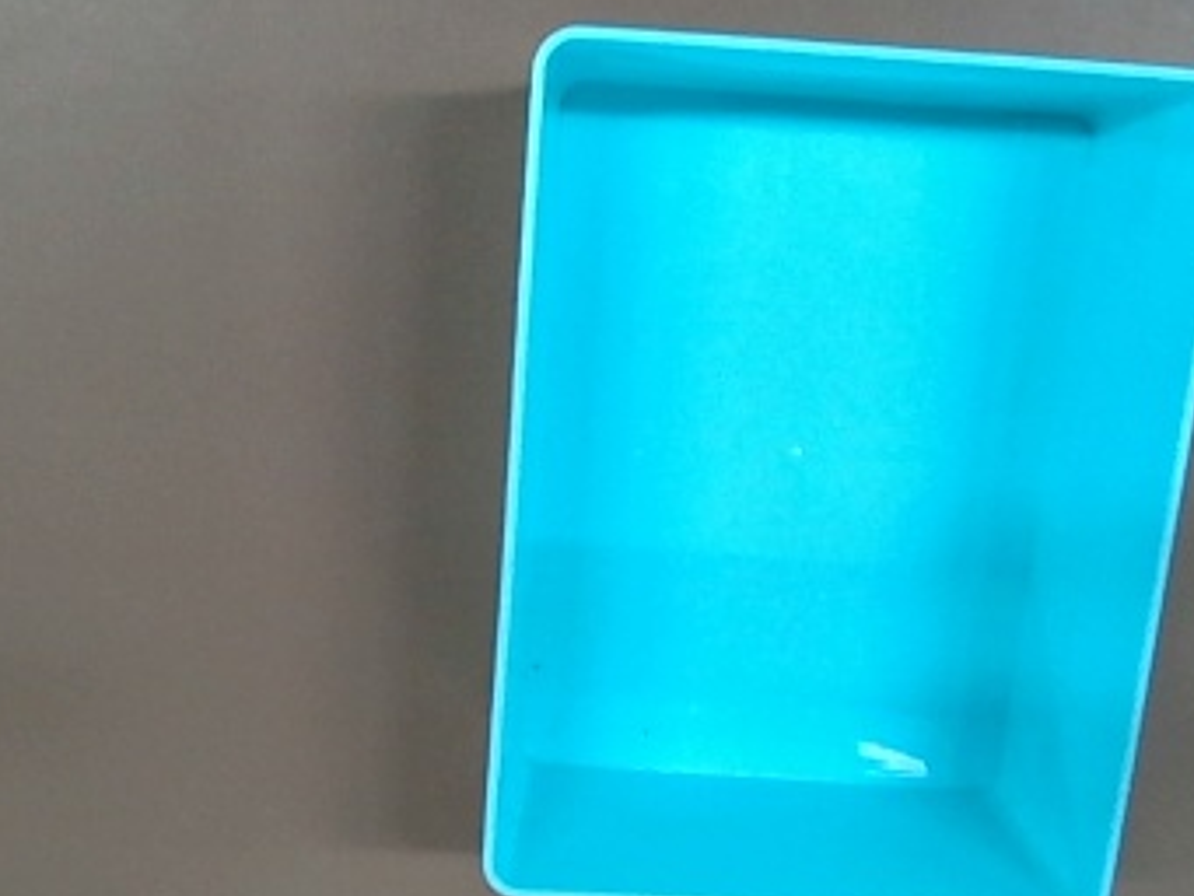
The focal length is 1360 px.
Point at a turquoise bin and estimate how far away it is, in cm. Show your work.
Pixel: (863, 309)
Endpoints: (509, 458), (1173, 506)
Span in the image = sqrt((1173 - 509)^2 + (506 - 458)^2) = 666 px
Physical span: about 25.9 cm
Distance from the camera = focal length * physical span / span in the image = 1360 * 25.9 / 666 = 52.9 cm
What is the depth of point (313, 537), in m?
0.584
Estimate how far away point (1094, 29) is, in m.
0.533
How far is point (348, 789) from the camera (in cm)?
61.1
